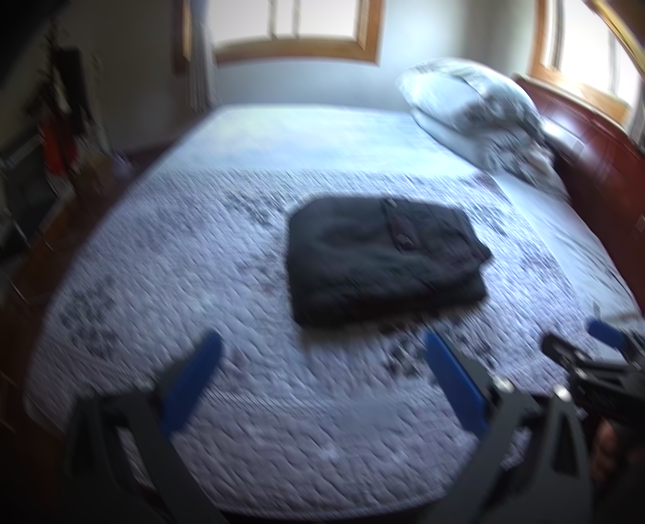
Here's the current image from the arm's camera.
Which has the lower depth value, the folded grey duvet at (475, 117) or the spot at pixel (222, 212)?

the spot at pixel (222, 212)

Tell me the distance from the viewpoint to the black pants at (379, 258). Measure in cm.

34.7 cm

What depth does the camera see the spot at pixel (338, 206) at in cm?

40.8 cm

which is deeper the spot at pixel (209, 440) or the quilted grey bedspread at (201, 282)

the quilted grey bedspread at (201, 282)

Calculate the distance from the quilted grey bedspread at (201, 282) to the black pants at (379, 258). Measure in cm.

27.8 cm

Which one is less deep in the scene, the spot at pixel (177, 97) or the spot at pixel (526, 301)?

the spot at pixel (526, 301)

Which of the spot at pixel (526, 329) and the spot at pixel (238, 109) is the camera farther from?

the spot at pixel (238, 109)

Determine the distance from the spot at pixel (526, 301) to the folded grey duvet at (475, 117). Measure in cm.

84.1 cm

